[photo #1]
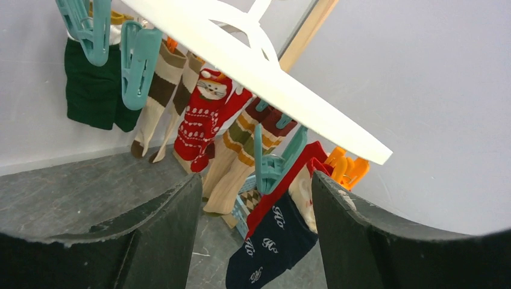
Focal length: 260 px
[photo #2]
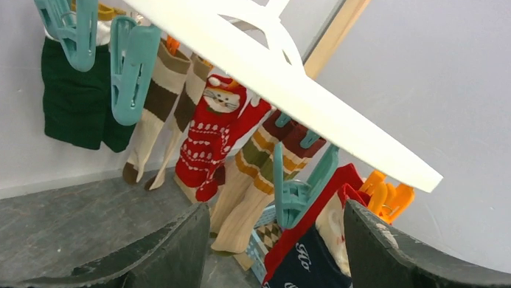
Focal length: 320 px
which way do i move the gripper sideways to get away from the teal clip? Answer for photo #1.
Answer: right
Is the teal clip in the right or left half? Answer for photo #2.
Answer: left
